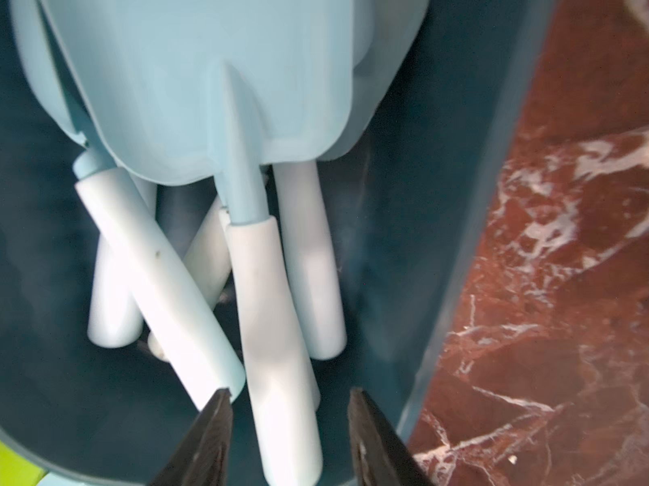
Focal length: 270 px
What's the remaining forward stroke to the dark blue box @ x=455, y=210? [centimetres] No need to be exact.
1 centimetre.
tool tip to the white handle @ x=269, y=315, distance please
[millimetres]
28 millimetres.
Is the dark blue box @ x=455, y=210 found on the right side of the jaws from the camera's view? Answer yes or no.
Yes.
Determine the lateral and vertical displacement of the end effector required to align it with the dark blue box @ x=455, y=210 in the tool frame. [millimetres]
It's 46 millimetres to the right and 62 millimetres up in the gripper's frame.
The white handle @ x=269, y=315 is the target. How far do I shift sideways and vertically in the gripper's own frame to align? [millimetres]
The sideways and vertical offset from the gripper's axis to the white handle @ x=269, y=315 is 8 millimetres to the left and 23 millimetres up.
